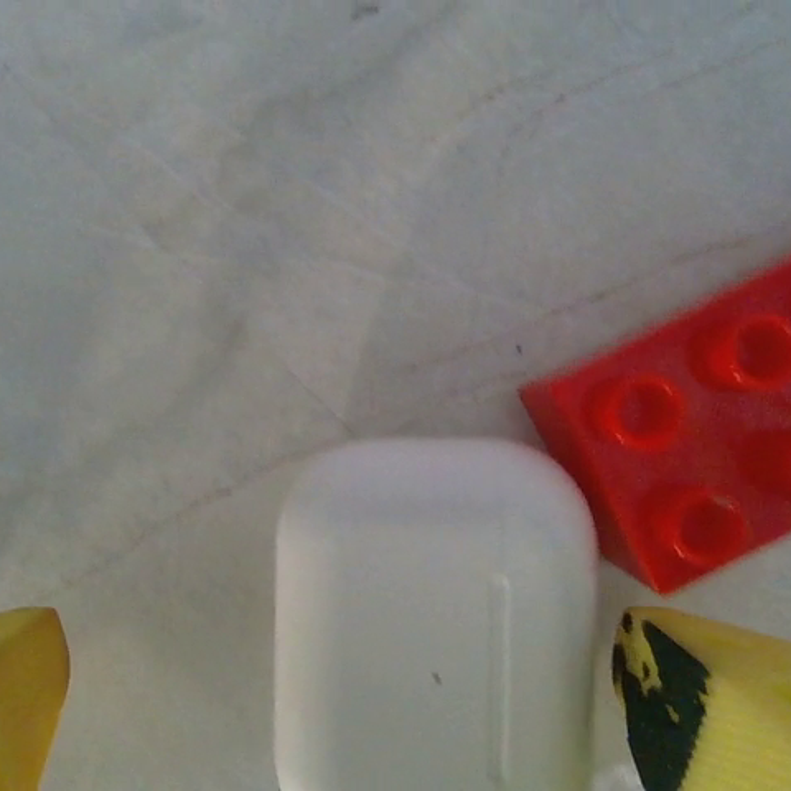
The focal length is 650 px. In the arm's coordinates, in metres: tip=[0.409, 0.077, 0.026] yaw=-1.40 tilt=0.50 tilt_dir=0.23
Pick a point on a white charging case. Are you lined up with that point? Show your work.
White charging case: pixel (435, 618)
Where the gripper would land: (340, 642)
Offset right in the picture ≈ 0.013 m
Offset up in the picture ≈ 0.006 m
Picture right, in the arm's axes = (cos(yaw), sin(yaw)) = (cos(-1.40), sin(-1.40)) = (0.170, -0.985)
Picture up, in the arm's axes = (-sin(yaw), cos(yaw)) = (0.985, 0.170)
Move = offset right * picture right + offset up * picture up = 0.013 * (0.170, -0.985) + 0.006 * (0.985, 0.170) = (0.008, -0.012) m
Goal = tip + move = (0.409, 0.077) + (0.008, -0.012) = (0.417, 0.065) m
Distance to move = sqrt(0.008^2 + (-0.012)^2) = 0.014 m
Lined up (within 0.02 m)? 0.014 < 0.02, so yes
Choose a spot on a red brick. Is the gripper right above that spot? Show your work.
Red brick: pixel (709, 447)
Where the gripper would land: (340, 642)
Offset right in the picture ≈ 0.048 m
Offset up in the picture ≈ 0.027 m
Picture right, in the arm's axes = (cos(yaw), sin(yaw)) = (cos(-1.40), sin(-1.40)) = (0.170, -0.985)
Picture up, in the arm's axes = (-sin(yaw), cos(yaw)) = (0.985, 0.170)
Move = offset right * picture right + offset up * picture up = 0.048 * (0.170, -0.985) + 0.027 * (0.985, 0.170) = (0.035, -0.043) m
Goal = tip + move = (0.409, 0.077) + (0.035, -0.043) = (0.444, 0.034) m
Distance to move = sqrt(0.035^2 + (-0.043)^2) = 0.055 m
Lined up (within 0.02 m)? 0.055 >= 0.02, so no
